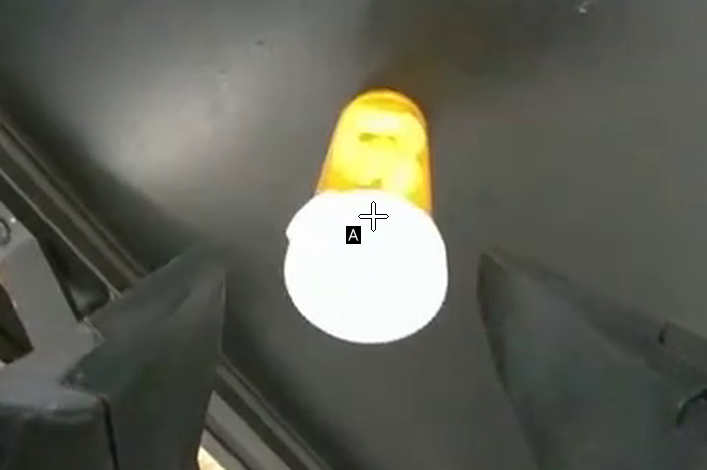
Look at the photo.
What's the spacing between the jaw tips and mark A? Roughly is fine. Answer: 1 centimetre
